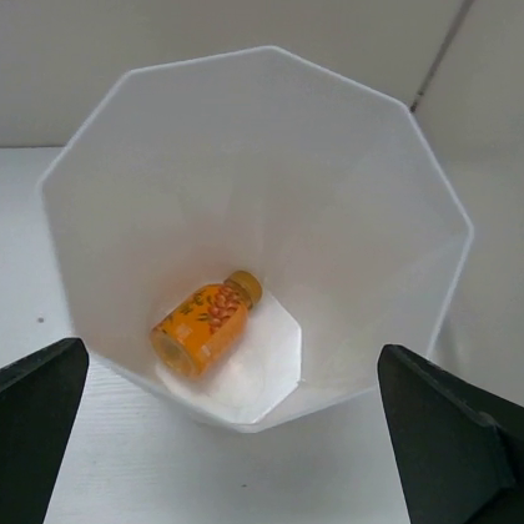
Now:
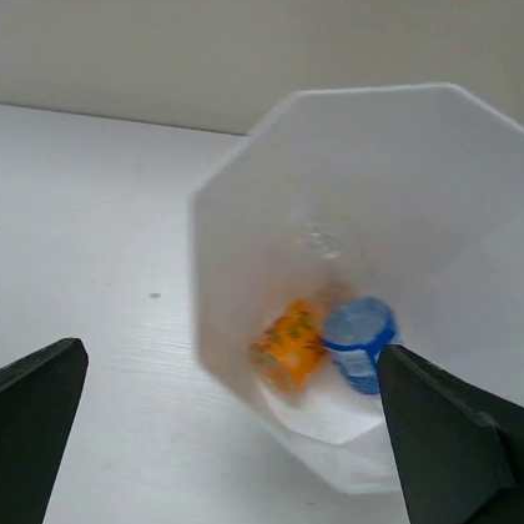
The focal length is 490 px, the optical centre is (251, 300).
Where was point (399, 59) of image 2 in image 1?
[229, 42]
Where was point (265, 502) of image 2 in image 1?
[199, 496]
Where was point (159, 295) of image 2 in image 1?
[42, 319]
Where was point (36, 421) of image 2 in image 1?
on the gripper
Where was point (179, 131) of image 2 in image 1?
[29, 151]
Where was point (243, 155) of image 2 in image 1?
[85, 136]
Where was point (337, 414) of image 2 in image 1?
[250, 392]
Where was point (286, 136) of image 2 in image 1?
[126, 114]
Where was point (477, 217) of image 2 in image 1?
[326, 166]
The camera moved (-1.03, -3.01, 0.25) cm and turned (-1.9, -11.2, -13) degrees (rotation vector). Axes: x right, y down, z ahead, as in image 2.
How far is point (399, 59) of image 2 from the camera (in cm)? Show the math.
In image 1: (229, 42)
Lens distortion: small
Without the rotation = (229, 42) rotated by (1.9, 11.2, 13) degrees = (388, 28)
Disparity in y = 28 - 59 = -31 px
Pixels from centre = 28 - 300 = -272 px
Depth = (focal length * move down - pixels from centre * move ahead) / disparity = (490 * (-3.01) - (-272) * 0.25) / (-31) = (-1474.9 - (-68)) / (-31) = -1406.9 / (-31) = 45.4 cm
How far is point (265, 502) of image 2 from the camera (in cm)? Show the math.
In image 1: (199, 496)
Lens distortion: small
Without the rotation = (199, 496) rotated by (1.9, 11.2, 13) degrees = (254, 470)
Disparity in y = 470 - 502 = -32 px
Pixels from centre = 470 - 300 = 170 px
Depth = (focal length * move down - pixels from centre * move ahead) / disparity = (490 * (-3.01) - 170 * 0.25) / (-32) = (-1474.9 - 42.5) / (-32) = -1517.4 / (-32) = 47.4 cm
